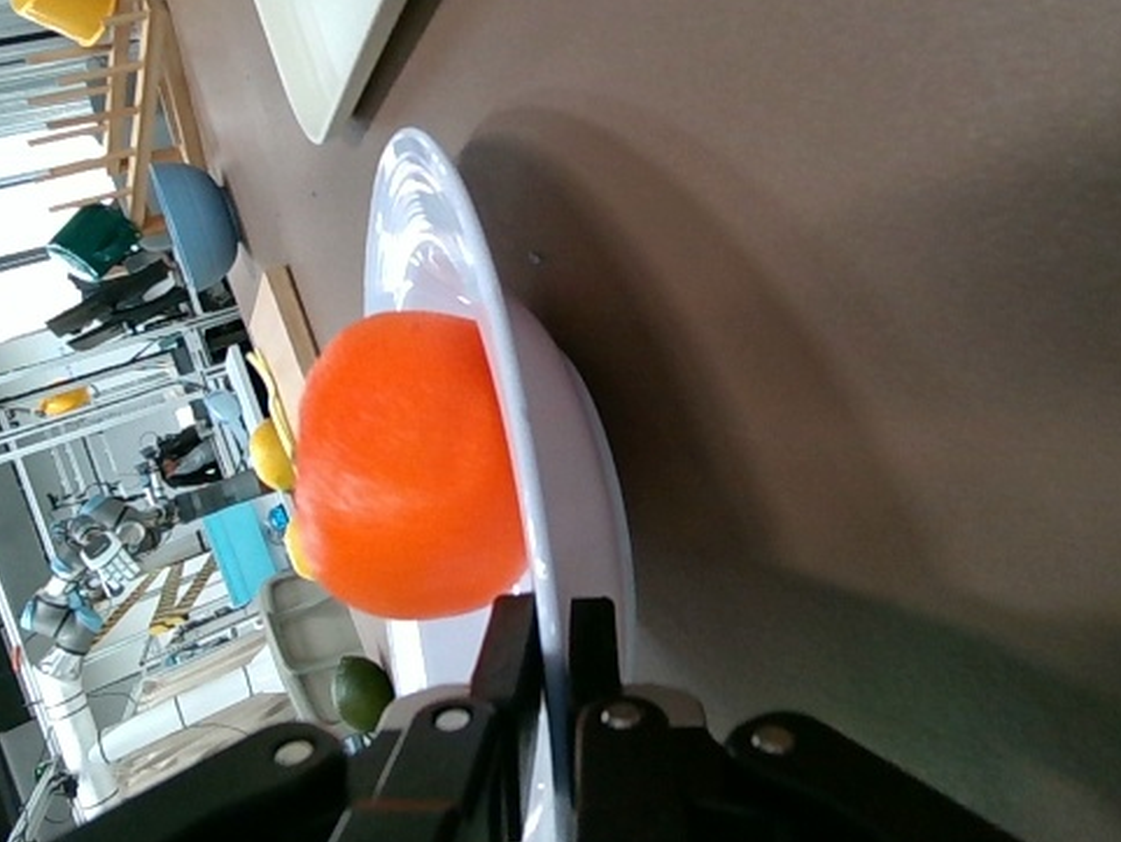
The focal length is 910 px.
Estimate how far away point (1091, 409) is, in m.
0.10
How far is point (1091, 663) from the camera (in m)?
0.11
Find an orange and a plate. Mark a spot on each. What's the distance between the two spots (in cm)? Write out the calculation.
Orange: at (409, 507), depth ≈ 19.0 cm
Plate: at (429, 262), depth ≈ 25.5 cm
Offset in the image plane ≈ 5.6 cm
Depth offset = 25.5 - 19.0 = 6.5 cm
Straight-line distance = sqrt(offset in the image plane^2 + depth offset^2) = sqrt(5.6^2 + 6.5^2) = 8.6 cm
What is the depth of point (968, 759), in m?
0.14
